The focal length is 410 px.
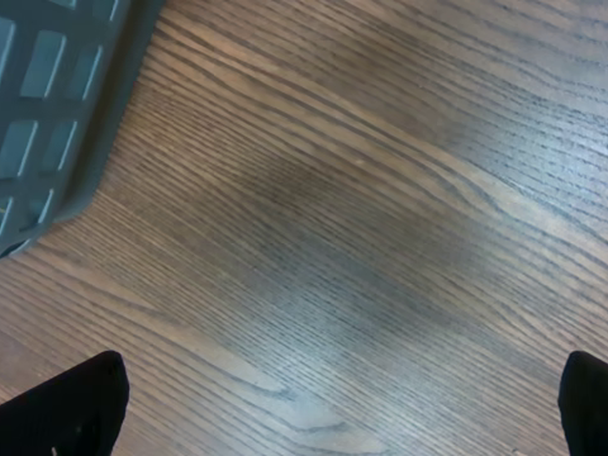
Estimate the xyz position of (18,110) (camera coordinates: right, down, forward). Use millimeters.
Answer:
(-109, -45, 165)

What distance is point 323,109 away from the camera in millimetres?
213

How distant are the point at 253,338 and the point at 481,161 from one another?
16.3 cm

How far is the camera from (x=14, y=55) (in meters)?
0.15

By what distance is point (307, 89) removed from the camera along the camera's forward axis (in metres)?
0.21

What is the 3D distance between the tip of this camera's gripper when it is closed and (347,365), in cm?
14.9

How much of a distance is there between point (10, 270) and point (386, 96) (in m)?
0.28

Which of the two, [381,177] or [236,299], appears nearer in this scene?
[381,177]

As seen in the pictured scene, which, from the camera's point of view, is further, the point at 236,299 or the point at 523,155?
the point at 236,299

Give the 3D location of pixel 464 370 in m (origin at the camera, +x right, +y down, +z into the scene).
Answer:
(0.087, 0.078, 0.216)

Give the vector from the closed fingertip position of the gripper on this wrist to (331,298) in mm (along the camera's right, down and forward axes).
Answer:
(9, 5, 136)

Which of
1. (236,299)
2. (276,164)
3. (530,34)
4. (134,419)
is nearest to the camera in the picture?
(530,34)

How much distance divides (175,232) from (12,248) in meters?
0.08

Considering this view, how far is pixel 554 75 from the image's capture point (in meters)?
0.18

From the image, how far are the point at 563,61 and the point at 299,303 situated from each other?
17.9 cm

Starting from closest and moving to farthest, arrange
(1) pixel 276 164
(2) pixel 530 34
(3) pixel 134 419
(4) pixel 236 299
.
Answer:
(2) pixel 530 34 < (1) pixel 276 164 < (4) pixel 236 299 < (3) pixel 134 419

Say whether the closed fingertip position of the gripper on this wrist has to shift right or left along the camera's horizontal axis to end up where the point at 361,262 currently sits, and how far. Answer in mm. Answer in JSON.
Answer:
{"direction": "right", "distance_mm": 25}

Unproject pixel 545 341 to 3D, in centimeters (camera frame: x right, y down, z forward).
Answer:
(12.4, 5.8, 20.0)

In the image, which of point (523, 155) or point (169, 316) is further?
point (169, 316)

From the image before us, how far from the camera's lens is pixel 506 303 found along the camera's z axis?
203 mm

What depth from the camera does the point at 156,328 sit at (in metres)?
0.27

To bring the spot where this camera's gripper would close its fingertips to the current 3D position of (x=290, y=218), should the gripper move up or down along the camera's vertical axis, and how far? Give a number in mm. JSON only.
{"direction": "up", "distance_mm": 39}

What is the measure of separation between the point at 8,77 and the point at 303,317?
0.17m

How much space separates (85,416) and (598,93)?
0.726ft

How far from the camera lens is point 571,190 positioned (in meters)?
0.18

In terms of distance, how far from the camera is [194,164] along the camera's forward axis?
24.0 cm

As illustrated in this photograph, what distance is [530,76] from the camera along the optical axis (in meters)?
0.18
